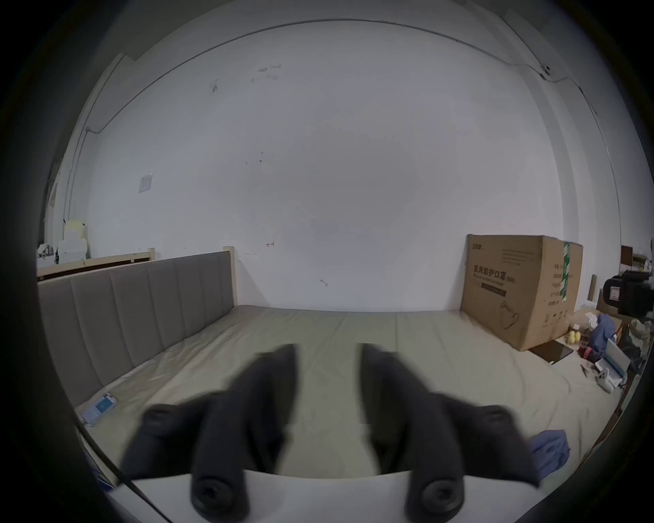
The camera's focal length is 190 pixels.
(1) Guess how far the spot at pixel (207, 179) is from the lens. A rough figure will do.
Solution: approx. 1130mm
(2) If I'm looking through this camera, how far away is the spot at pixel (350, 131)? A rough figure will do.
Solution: approx. 1012mm
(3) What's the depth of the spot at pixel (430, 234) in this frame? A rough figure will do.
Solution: approx. 1044mm
